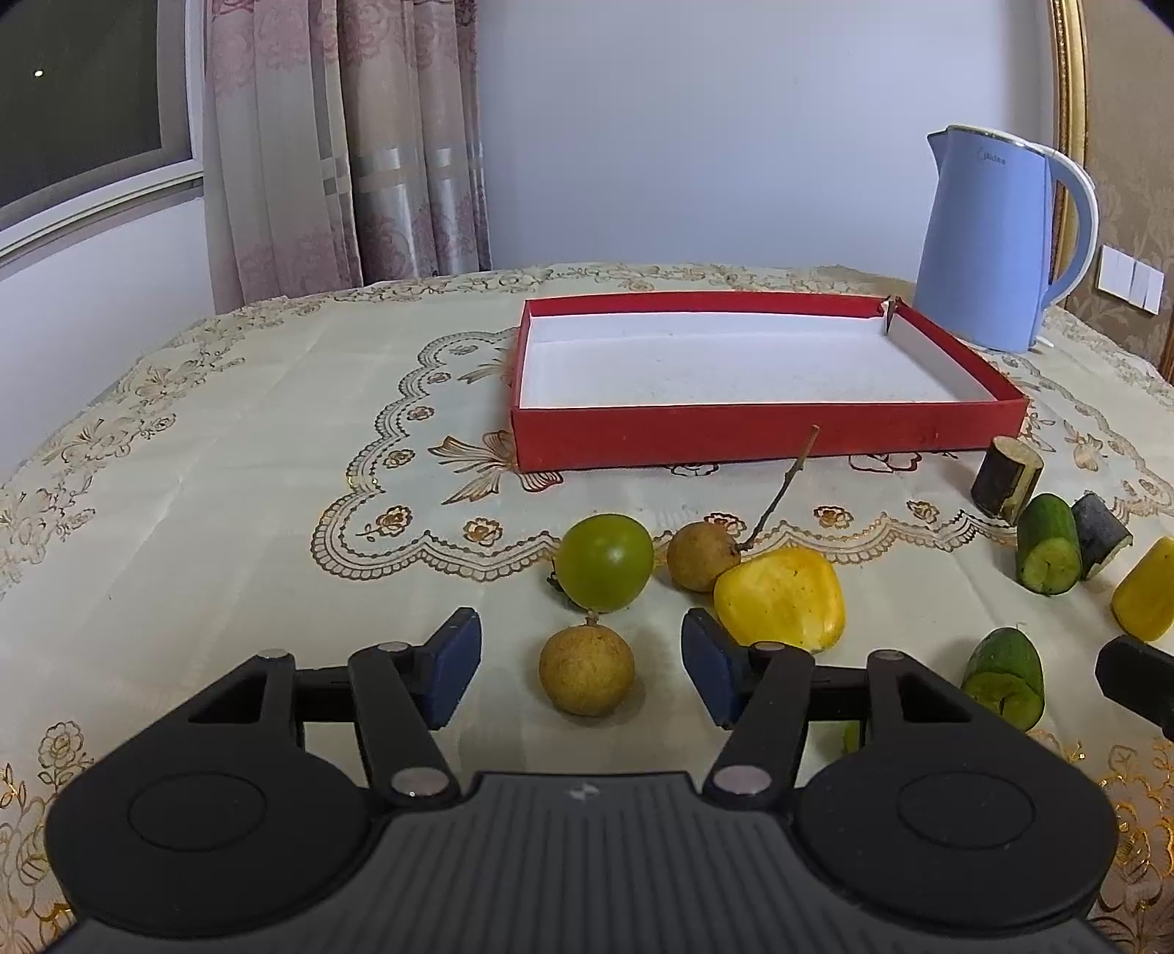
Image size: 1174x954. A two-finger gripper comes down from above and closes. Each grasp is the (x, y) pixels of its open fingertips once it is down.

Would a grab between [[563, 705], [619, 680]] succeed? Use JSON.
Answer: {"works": false, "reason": "too_narrow"}

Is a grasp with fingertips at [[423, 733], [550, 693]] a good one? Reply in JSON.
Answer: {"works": false, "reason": "finger_hits_object"}

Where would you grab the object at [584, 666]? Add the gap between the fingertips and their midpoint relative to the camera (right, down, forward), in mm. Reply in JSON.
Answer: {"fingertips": [[529, 641], [652, 731]], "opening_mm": 52, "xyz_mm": [1, 62, 165]}

